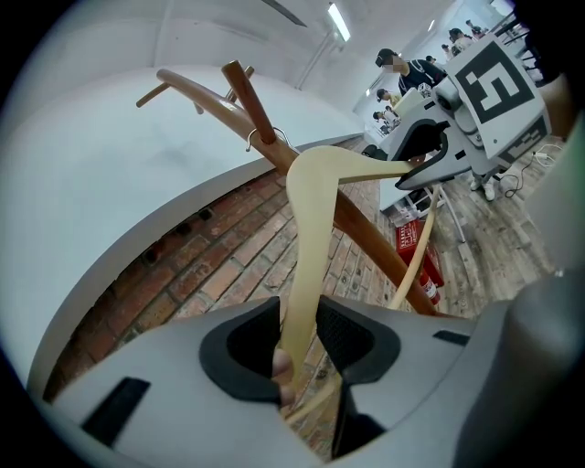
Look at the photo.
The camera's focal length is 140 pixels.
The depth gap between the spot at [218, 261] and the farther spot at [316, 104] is one hundred sixteen centimetres.
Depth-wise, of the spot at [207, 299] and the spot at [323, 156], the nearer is the spot at [323, 156].
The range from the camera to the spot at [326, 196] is twelve centimetres.
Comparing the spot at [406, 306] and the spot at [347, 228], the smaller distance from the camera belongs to the spot at [347, 228].
